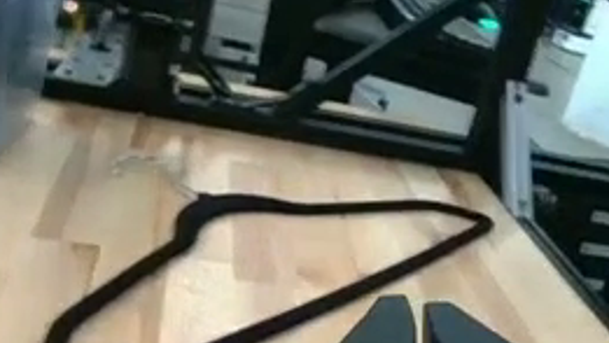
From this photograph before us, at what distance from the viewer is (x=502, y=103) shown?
32.92 inches

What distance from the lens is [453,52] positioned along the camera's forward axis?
2.921 feet

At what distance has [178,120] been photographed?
2.559 ft

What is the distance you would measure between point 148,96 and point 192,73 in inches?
2.87

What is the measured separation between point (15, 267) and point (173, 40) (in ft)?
1.136

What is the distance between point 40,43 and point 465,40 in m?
0.473

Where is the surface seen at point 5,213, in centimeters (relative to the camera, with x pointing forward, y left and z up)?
(51.8, 20.0, -2.9)

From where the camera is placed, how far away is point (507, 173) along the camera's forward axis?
792 millimetres

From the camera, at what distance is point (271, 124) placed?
80.3 cm

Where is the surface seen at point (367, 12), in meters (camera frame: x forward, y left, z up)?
(1.281, -0.108, 0.266)

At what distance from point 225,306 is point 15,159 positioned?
23.0 cm

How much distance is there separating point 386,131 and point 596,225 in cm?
32.8

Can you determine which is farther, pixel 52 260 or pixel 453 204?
pixel 453 204

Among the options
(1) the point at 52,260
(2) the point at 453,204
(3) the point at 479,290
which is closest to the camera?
(1) the point at 52,260

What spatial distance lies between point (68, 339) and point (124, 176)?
23.1 cm

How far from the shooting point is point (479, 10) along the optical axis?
0.835 metres

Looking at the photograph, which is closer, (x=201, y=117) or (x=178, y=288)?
(x=178, y=288)

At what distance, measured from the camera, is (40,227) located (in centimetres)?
51.3

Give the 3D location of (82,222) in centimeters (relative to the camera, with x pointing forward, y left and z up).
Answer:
(53.1, 15.2, -3.6)

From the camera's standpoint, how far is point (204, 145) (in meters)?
0.731

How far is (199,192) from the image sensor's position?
24.86 inches

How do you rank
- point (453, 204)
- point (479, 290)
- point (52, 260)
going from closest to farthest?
point (52, 260)
point (479, 290)
point (453, 204)

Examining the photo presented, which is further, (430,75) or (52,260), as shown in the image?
(430,75)
